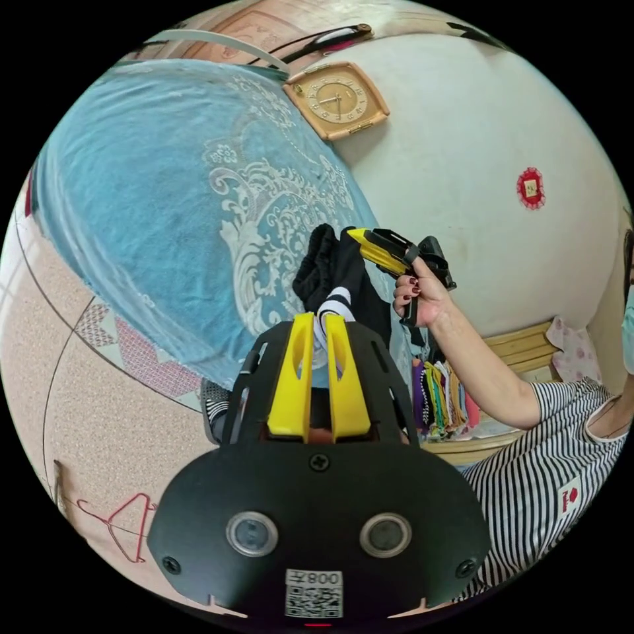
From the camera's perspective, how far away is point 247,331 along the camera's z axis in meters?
0.273

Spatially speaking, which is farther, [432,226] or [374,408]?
[432,226]

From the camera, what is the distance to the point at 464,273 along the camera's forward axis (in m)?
1.407

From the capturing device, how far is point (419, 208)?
43.27 inches

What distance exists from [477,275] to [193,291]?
2.069 meters

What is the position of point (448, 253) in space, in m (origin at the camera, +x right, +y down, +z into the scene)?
(1.094, -0.603, 1.315)

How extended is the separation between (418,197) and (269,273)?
1.336 meters

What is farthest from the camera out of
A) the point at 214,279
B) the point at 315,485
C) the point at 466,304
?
the point at 466,304

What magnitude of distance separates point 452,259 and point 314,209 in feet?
4.813

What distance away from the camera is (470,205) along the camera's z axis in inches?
36.35

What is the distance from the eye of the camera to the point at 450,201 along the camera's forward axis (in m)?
0.969

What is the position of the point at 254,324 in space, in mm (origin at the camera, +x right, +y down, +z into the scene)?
(-103, 1, 277)

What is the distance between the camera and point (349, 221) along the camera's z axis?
74.4 centimetres

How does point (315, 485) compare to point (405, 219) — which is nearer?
point (315, 485)

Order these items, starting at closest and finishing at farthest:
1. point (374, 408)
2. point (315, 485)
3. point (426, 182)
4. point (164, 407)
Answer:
point (315, 485)
point (374, 408)
point (164, 407)
point (426, 182)

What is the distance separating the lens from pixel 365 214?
1005mm

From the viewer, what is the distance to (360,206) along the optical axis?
3.141 feet

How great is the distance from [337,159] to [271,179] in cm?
84.0

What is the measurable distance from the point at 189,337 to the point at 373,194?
4.654ft

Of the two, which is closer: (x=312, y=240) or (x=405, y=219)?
(x=312, y=240)

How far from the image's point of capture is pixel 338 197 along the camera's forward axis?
714mm

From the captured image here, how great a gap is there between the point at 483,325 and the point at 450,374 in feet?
4.659

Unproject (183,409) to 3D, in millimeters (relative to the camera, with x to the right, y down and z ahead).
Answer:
(-658, 407, 687)
